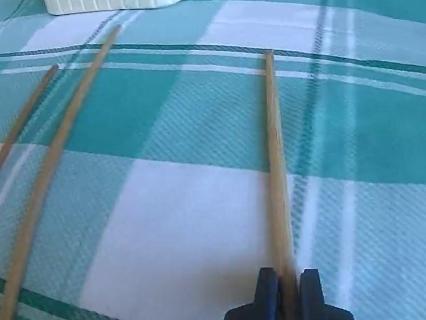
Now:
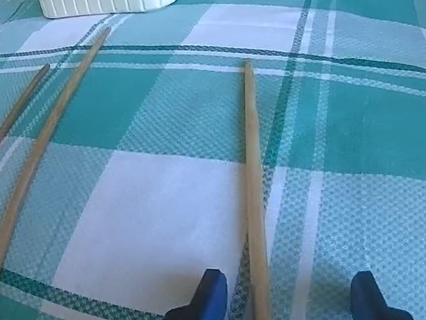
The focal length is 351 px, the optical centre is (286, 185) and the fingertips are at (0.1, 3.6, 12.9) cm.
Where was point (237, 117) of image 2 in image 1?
[261, 122]
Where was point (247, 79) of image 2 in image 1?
[268, 81]
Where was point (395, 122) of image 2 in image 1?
[422, 128]
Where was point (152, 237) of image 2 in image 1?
[182, 254]
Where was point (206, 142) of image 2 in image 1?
[233, 150]
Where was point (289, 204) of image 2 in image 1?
[325, 216]
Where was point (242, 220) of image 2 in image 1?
[271, 234]
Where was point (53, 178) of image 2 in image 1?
[72, 190]
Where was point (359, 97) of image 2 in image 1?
[385, 102]
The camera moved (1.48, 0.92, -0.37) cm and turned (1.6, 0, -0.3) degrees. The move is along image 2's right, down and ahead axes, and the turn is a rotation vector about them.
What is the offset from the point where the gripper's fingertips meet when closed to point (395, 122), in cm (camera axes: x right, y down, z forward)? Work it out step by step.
Same point in image 1: (422, 128)
Lens distortion: too large to triangulate
Depth by eye: about 18.4 cm
Right of the camera: about 6.0 cm
Down from the camera: about -3.5 cm
Offset = (right, down, depth) - fingertips = (6.0, -3.5, 18.4) - (0.1, 3.6, 12.9) = (5.9, -7.1, 5.5) cm
Would closing now pinch that exact spot? no
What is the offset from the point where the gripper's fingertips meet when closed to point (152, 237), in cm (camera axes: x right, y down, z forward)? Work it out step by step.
Same point in image 1: (182, 254)
Lens distortion: too large to triangulate
Depth by eye: about 13.6 cm
Right of the camera: about -5.5 cm
Down from the camera: about 2.2 cm
Offset = (right, down, depth) - fingertips = (-5.5, 2.2, 13.6) - (0.1, 3.6, 12.9) = (-5.6, -1.4, 0.7) cm
Would closing now pinch that exact spot? no
